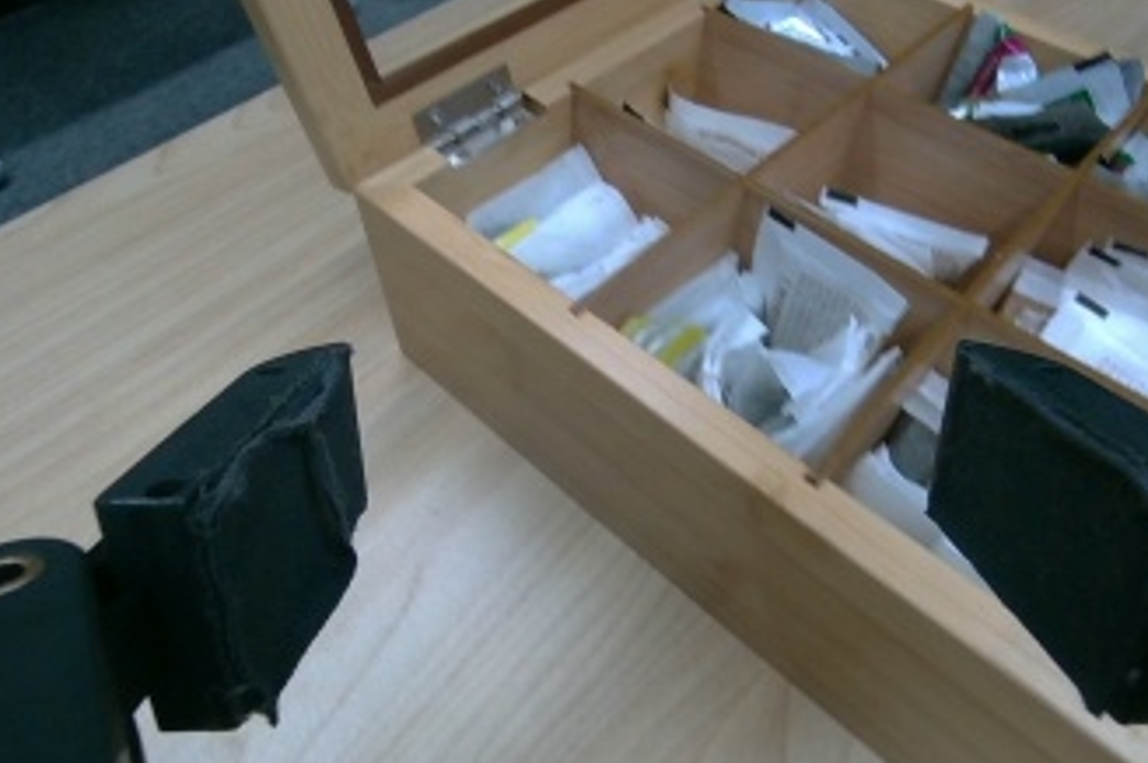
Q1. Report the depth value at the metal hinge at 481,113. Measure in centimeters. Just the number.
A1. 23.5

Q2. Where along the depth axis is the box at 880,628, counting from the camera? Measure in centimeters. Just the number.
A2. 15.9

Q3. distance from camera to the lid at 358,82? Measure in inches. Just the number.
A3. 8.2

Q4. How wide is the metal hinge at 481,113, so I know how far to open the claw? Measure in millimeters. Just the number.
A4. 18

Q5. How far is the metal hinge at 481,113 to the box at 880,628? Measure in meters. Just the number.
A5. 0.184

